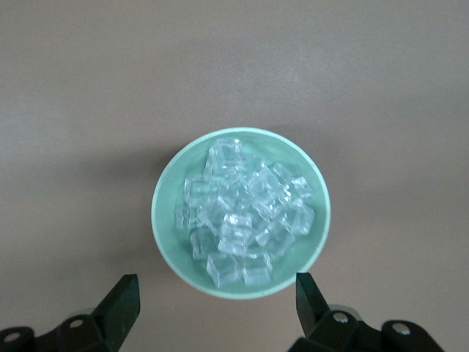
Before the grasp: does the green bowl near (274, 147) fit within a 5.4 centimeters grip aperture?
No

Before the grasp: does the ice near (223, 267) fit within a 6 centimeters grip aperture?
Yes

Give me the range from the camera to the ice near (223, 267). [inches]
In camera coordinates, the ice near (223, 267) has a depth of 9.2 inches.

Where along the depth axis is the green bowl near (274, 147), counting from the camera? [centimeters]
The green bowl near (274, 147) sits 20.9 centimeters from the camera.

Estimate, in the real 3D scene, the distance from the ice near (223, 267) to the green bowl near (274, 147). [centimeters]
In the real scene, the ice near (223, 267) and the green bowl near (274, 147) are separated by 10.6 centimeters, point to point.

